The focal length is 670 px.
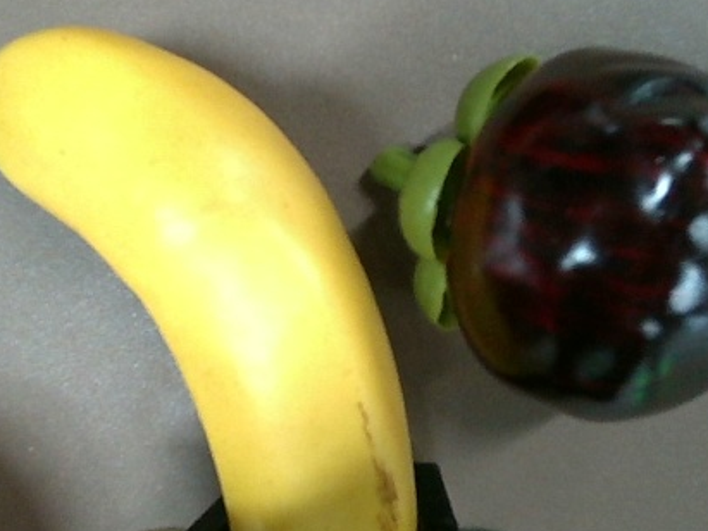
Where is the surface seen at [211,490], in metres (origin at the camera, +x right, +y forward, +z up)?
(-0.035, 0.163, -0.055)

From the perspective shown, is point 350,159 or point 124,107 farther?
point 350,159

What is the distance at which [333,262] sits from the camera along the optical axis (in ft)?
0.39

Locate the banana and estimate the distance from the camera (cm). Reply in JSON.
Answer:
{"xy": [264, 368], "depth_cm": 11.5}

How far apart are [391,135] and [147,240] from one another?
59 mm

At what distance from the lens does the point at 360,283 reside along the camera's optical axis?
0.398 feet

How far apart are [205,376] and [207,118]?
45 mm

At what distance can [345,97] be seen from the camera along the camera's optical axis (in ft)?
0.48

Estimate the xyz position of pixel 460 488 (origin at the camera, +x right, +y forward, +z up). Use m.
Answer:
(0.025, 0.156, -0.053)

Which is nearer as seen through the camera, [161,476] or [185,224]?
[185,224]

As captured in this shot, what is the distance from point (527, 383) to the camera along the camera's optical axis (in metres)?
0.11

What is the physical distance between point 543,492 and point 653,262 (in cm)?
8.2

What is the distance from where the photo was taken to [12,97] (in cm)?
12.2

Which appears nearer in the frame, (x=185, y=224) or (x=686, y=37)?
(x=185, y=224)

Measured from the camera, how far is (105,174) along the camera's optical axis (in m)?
0.12

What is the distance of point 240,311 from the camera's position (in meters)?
0.11

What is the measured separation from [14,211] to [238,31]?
0.221 feet

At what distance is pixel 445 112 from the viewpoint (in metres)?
0.15
